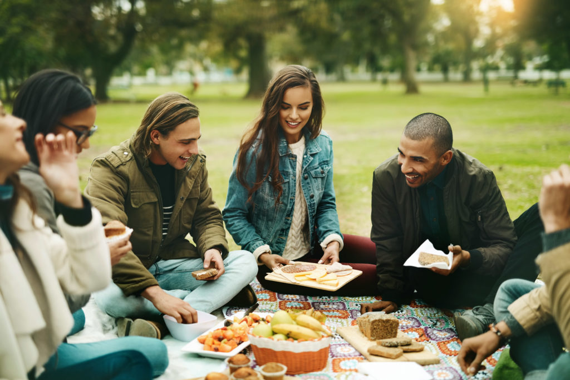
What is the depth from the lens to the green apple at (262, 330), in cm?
310.2
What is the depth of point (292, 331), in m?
3.061
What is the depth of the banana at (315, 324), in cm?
314.1
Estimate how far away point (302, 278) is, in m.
3.736
